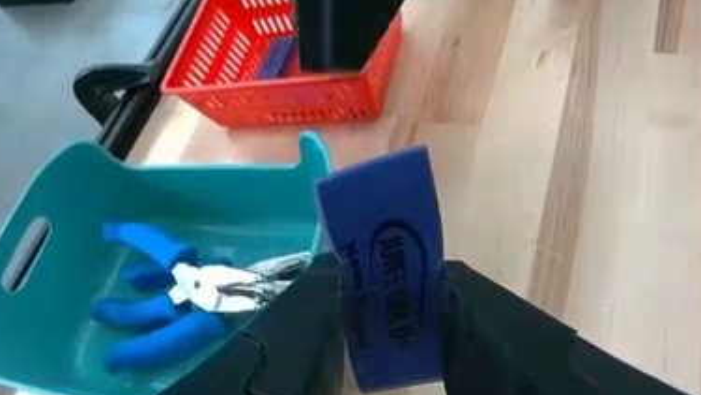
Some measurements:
- the teal bin near [30, 300] distance from lens: 35 centimetres
- red basket in view: yes
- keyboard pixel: no keyboard in view
